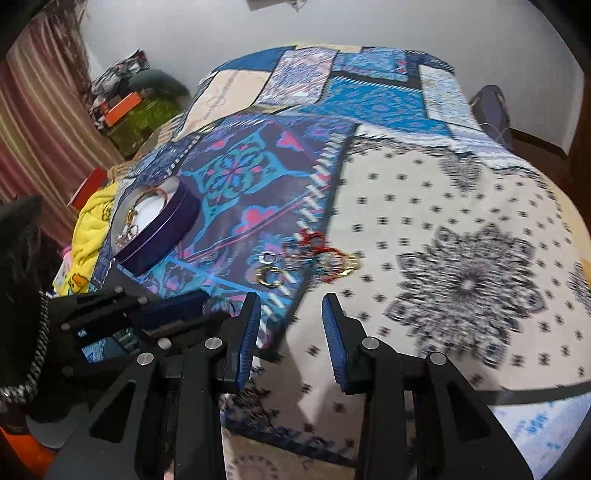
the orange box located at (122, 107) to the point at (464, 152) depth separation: 32 inches
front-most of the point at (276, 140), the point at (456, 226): The point at (456, 226)
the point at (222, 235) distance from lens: 7 inches
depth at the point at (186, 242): 7 inches
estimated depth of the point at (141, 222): 7 inches
